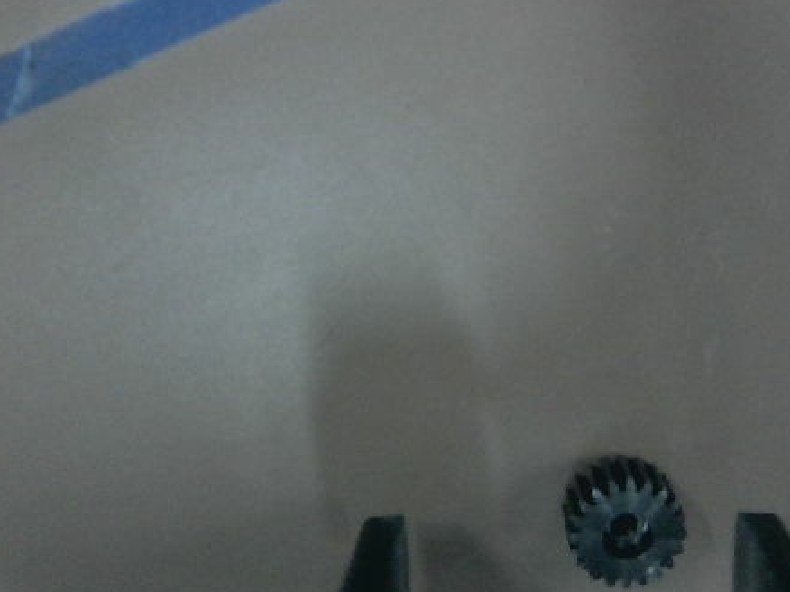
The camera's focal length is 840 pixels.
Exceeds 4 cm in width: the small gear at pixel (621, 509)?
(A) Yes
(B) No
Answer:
(B)
